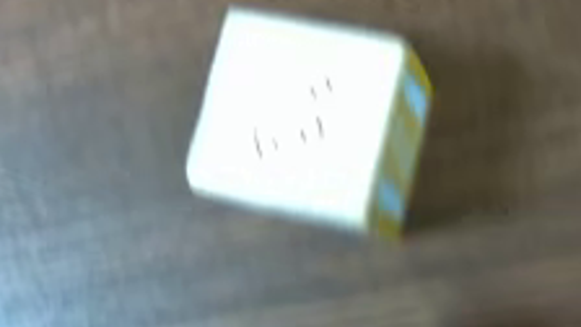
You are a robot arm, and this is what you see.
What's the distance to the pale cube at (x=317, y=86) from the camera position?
It's about 13.4 centimeters away.
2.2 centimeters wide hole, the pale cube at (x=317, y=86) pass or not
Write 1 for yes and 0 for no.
0
